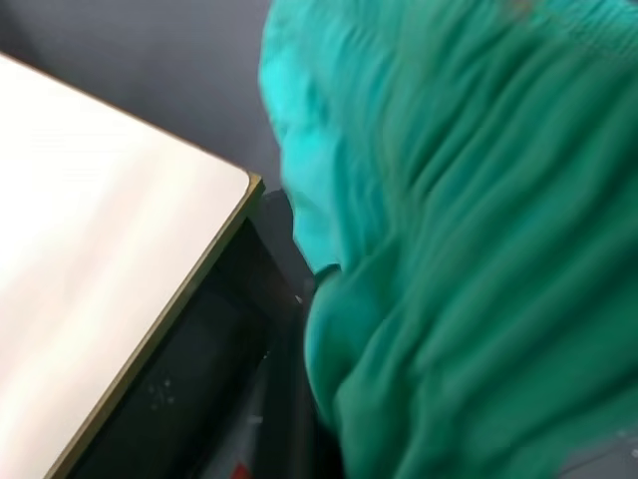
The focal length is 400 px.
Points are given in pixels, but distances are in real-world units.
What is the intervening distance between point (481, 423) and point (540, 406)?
0.034 ft

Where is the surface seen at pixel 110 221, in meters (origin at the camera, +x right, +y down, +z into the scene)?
(-0.148, -0.014, 0.284)

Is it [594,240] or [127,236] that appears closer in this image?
[594,240]

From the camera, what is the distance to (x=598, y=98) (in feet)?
0.263

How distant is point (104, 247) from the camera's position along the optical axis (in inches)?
10.80

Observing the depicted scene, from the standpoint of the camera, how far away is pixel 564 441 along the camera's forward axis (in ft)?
0.223

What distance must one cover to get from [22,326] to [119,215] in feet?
0.308

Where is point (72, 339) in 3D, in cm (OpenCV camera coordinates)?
(-15.3, 6.3, 24.7)

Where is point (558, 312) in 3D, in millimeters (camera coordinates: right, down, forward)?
(43, 13, 70)

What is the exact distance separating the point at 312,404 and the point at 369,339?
1.5 cm

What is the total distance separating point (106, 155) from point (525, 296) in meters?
0.322

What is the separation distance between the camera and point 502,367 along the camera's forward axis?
0.221 ft

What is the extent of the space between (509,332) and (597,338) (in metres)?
0.018

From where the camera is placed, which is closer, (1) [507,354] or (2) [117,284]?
(1) [507,354]

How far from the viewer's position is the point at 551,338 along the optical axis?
0.226 ft

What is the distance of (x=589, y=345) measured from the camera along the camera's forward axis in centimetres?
7.1

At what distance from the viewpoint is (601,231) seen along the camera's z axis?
0.241 ft

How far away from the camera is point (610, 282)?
0.238ft

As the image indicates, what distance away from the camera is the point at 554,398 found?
0.067m

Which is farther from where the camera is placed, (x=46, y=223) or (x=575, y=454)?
(x=46, y=223)
